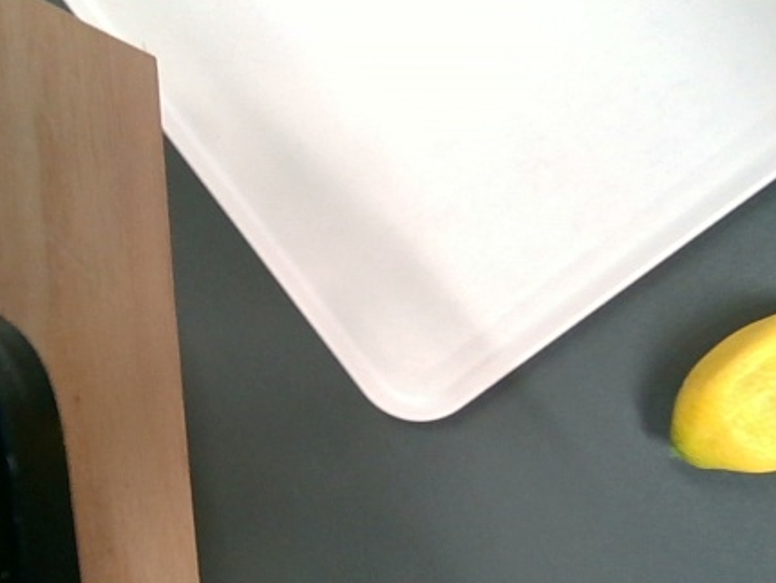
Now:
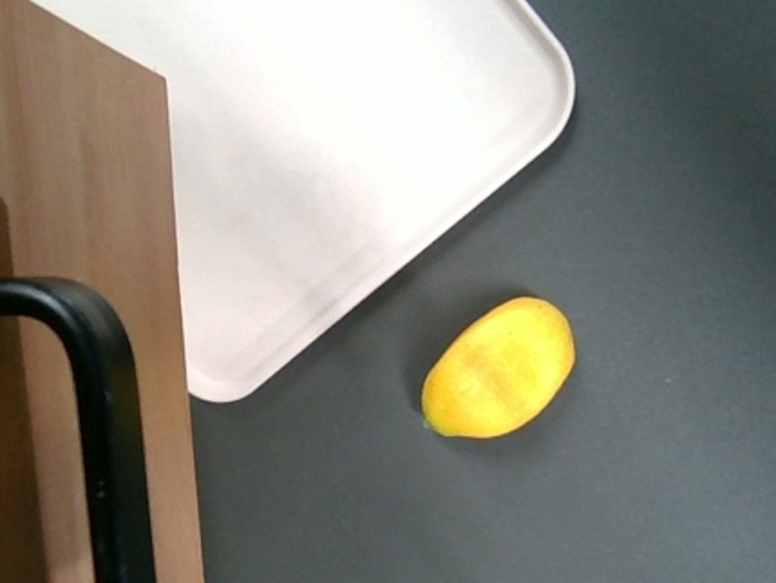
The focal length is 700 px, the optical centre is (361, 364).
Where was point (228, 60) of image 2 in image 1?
[441, 29]
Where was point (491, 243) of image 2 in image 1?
[754, 242]
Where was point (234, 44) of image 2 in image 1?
[448, 10]
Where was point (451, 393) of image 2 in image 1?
[717, 420]
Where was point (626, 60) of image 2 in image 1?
out of view
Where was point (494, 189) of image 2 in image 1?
[765, 177]
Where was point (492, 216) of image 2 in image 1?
[759, 210]
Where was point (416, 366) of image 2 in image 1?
[652, 384]
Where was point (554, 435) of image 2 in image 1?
out of view
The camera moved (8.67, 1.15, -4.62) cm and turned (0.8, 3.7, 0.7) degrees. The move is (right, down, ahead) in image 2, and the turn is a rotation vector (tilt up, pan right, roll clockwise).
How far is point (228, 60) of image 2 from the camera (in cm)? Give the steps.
Match in image 1: (441, 29)
Lens distortion: small
Corrected for the turn = (441, 29) rotated by (-0.8, -3.7, -0.7) degrees = (391, 42)
Parallax in x = 391 - 228 = 163 px
Pixels from centre = 391 - 361 = 30 px
Depth = (focal length * move right - pixels from centre * move ahead) / parallax = (700 * 8.67 - 30 * (-4.62)) / 163 = (6069 - (-138.6)) / 163 = 6207.6 / 163 = 38.1 cm
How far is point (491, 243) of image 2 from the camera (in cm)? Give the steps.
Match in image 1: (754, 242)
Lens distortion: small
Corrected for the turn = (754, 242) rotated by (-0.8, -3.7, -0.7) degrees = (694, 252)
Parallax in x = 694 - 491 = 203 px
Pixels from centre = 694 - 361 = 333 px
Depth = (focal length * move right - pixels from centre * move ahead) / parallax = (700 * 8.67 - 333 * (-4.62)) / 203 = (6069 - (-1538.46)) / 203 = 7607.46 / 203 = 37.5 cm
